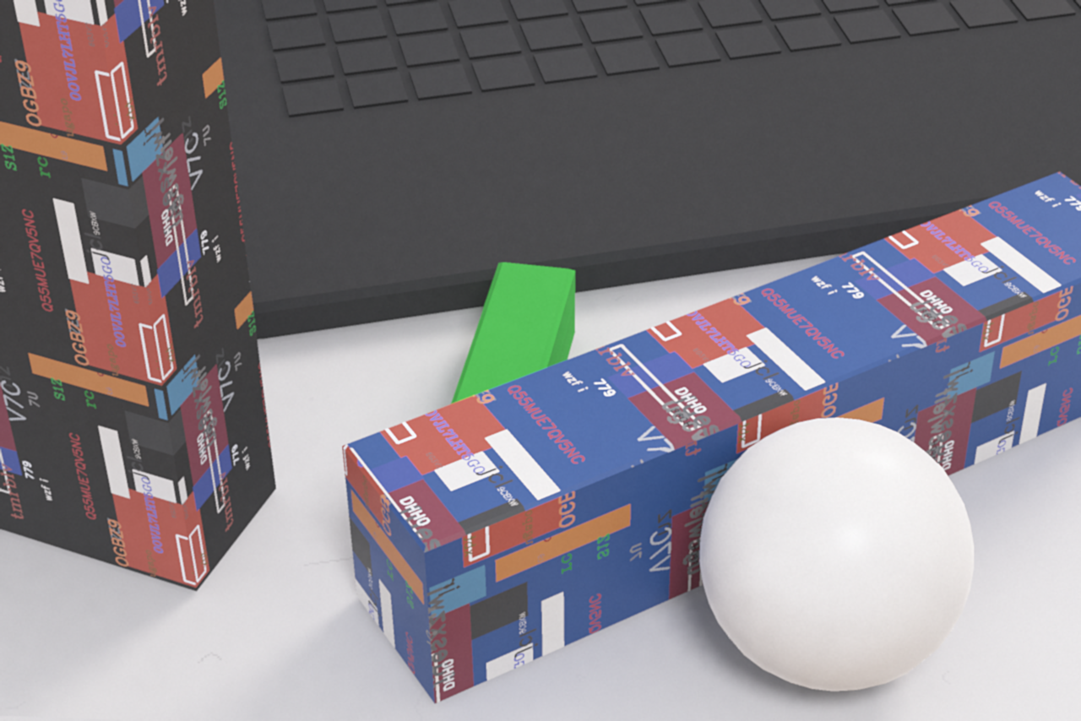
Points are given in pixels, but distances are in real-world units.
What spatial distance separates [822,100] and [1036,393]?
14.2 cm

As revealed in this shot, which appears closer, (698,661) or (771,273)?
(698,661)

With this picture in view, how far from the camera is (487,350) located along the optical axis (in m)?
0.49

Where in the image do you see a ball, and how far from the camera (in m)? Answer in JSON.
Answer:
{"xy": [836, 554], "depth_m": 0.402}

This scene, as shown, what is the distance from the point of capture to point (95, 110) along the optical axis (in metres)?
0.38

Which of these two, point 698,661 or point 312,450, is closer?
point 698,661

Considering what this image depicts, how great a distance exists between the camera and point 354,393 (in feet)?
1.70

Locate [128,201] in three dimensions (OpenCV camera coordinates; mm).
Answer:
(-79, -31, 395)

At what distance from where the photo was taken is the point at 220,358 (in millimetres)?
446

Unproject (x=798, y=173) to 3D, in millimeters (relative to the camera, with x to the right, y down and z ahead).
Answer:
(72, -52, 569)

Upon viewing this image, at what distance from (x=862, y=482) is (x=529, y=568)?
7.2cm

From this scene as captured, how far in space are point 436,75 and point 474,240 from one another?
8.3 cm

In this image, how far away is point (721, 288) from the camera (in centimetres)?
54.9

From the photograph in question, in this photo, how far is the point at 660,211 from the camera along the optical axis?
0.56 meters

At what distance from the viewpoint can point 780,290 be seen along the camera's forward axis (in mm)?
471

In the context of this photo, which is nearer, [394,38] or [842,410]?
[842,410]

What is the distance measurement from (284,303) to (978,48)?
23.2cm

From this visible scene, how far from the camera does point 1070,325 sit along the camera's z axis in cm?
48.1
